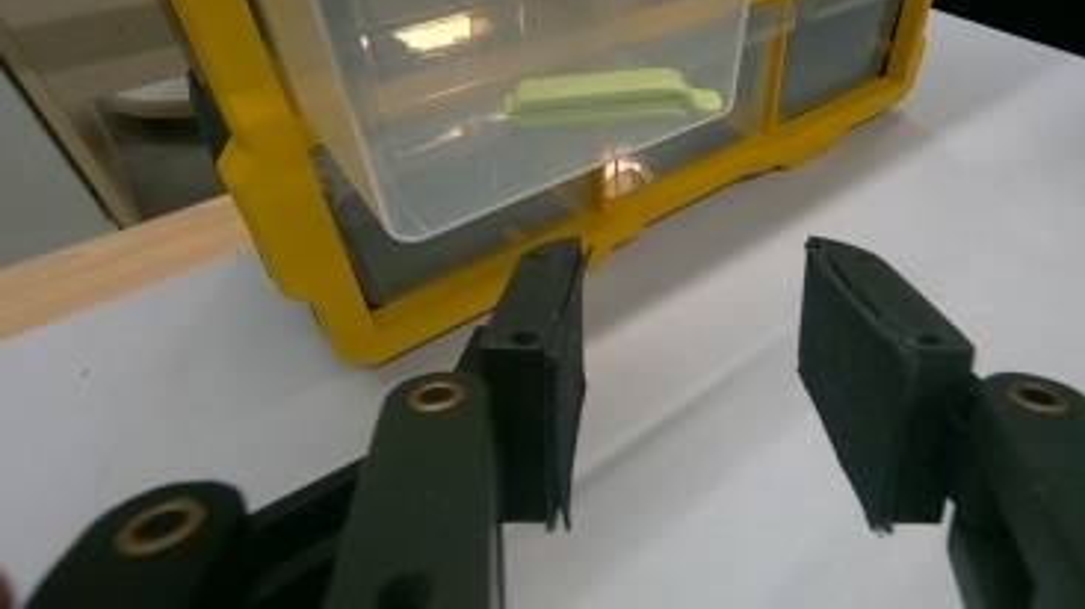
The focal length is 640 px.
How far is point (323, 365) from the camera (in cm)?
28.1
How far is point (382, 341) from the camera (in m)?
0.26
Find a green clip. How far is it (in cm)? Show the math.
Location: (628, 93)
Edges: (612, 71), (615, 118)
Span in pixels = √((615 − 612)² + (118 − 71)²) = 47 px
Physical span ≈ 1.3 cm
Distance from the camera = focal length × physical span ÷ span in pixels = 640 × 1.3 ÷ 47 = 17.7 cm
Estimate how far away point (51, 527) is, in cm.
22.6
